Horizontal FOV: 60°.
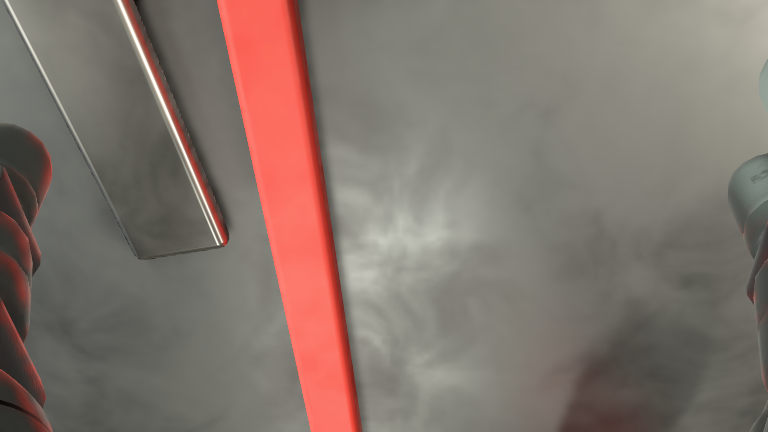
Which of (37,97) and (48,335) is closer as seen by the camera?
(37,97)

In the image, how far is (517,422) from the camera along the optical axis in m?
0.418

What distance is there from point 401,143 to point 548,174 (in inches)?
2.82

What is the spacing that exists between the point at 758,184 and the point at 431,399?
1.021 feet

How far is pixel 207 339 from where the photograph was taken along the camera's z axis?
15.03 inches

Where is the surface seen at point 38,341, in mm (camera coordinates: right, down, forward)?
(-199, 72, 385)

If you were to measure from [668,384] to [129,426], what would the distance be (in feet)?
1.100

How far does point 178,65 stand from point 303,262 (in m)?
0.108

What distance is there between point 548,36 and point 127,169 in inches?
7.69

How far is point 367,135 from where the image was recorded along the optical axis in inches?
12.05

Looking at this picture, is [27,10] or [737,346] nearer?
[27,10]

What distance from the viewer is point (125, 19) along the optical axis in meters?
0.266

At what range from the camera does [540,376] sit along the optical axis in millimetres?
394

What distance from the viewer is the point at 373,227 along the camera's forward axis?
0.335 m

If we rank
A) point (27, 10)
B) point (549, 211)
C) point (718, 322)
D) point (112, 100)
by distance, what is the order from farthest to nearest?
1. point (718, 322)
2. point (549, 211)
3. point (112, 100)
4. point (27, 10)

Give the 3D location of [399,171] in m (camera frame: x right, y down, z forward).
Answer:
(0.007, -0.021, 0.317)

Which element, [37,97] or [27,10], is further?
[37,97]

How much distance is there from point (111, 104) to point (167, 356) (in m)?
0.167

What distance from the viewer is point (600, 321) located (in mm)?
369

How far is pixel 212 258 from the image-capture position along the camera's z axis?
348mm

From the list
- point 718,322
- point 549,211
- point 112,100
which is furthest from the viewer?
point 718,322

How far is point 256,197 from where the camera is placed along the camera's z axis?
326 millimetres

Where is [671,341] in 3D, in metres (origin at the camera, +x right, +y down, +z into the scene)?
(0.162, 0.071, 0.376)
